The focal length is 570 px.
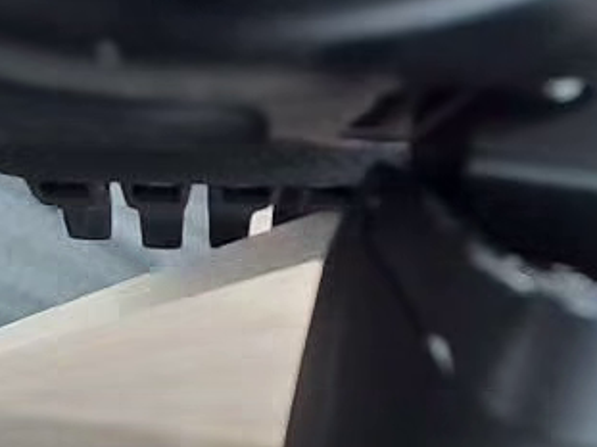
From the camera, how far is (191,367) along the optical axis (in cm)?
15.1

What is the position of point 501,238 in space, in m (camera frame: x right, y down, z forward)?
(0.018, 0.002, 0.054)

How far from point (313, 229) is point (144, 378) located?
3.68 inches

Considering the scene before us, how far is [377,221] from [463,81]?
0.015m

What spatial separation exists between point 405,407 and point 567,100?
0.031m

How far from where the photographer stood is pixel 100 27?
0.051m

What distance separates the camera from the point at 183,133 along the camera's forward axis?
0.217 feet

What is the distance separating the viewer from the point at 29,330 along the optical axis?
0.149 meters

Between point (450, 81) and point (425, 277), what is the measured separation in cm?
1.8

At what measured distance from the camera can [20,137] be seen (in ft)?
0.209

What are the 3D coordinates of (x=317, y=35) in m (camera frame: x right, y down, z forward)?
(0.001, -0.017, 0.053)

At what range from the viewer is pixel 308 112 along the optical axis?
6.2cm

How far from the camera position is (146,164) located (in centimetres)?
7.4

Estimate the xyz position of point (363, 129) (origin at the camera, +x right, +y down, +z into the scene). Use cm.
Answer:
(0.7, -1.0, 6.5)

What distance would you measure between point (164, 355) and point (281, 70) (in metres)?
0.109

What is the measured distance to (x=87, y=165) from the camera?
0.074m

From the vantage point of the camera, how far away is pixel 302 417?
2.38 inches

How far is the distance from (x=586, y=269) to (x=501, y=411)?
0.052 feet
